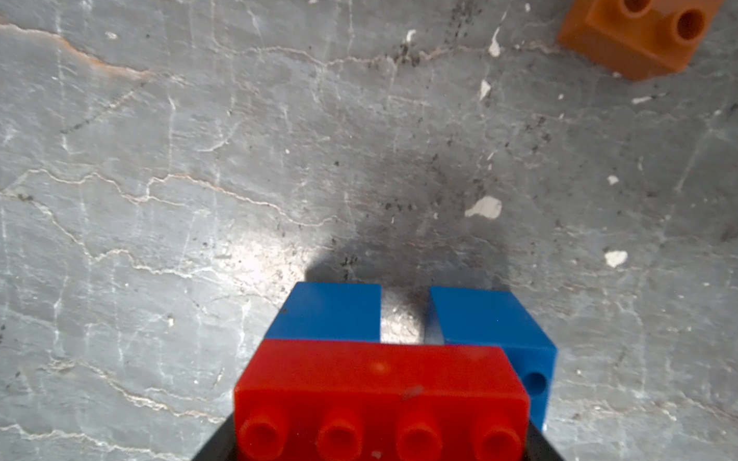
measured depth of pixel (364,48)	11.7 cm
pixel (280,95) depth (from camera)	12.2 cm
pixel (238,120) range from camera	12.5 cm
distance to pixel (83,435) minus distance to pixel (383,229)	2.9 cm
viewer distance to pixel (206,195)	13.2 cm
